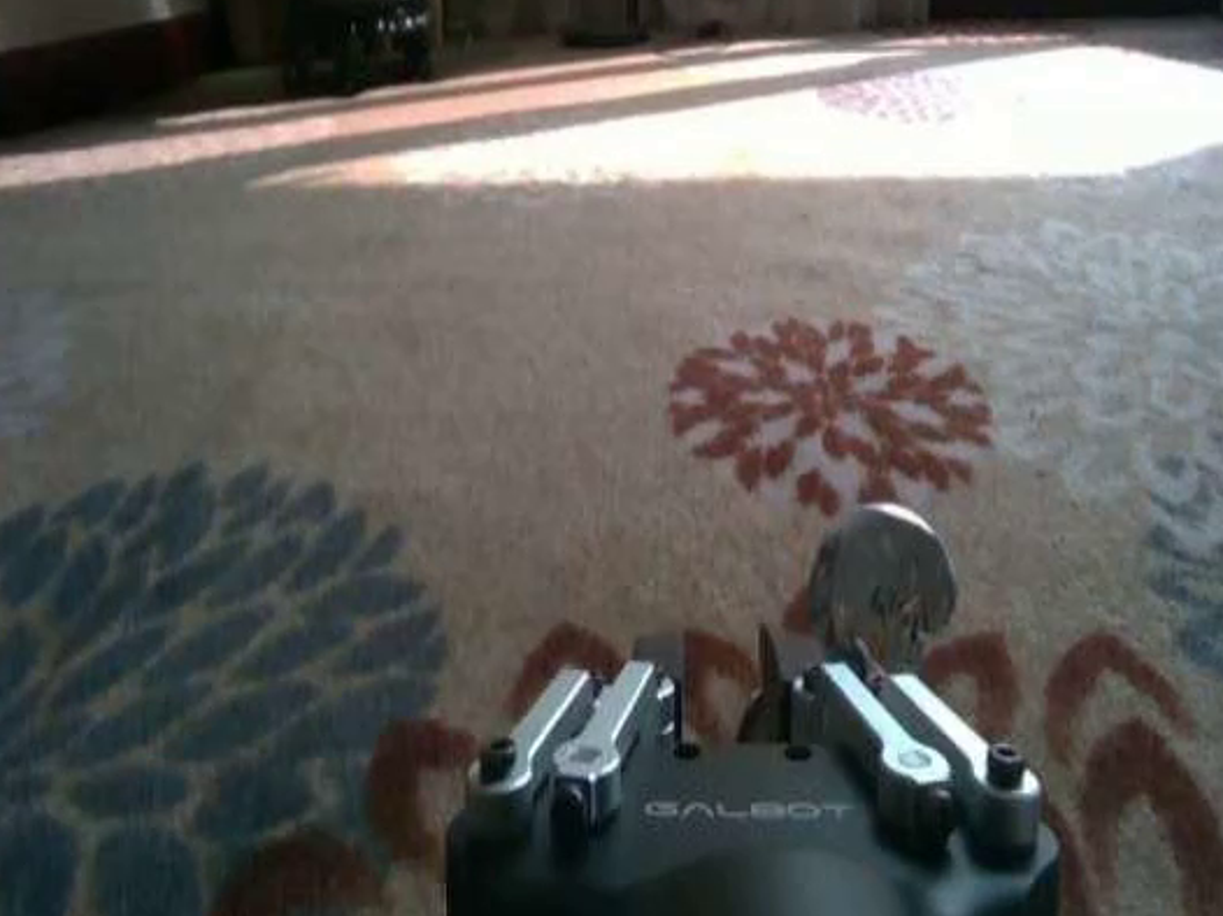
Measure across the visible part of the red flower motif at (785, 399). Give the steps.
True size ≈ 19.8 cm
Edges: (678, 366), (971, 458)
Size in the image = √((971 − 678)² + (458 − 366)²) = 307 px
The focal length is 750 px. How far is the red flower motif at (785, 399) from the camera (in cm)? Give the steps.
Depth = focal length × true size ÷ size in the image = 750 × 19.8 ÷ 307 = 48.4 cm
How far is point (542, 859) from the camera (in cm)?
12.6
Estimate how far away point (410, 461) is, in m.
0.449
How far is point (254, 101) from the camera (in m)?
1.368
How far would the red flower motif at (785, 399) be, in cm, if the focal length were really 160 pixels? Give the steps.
Depth = focal length × true size ÷ size in the image = 160 × 19.8 ÷ 307 = 10.3 cm
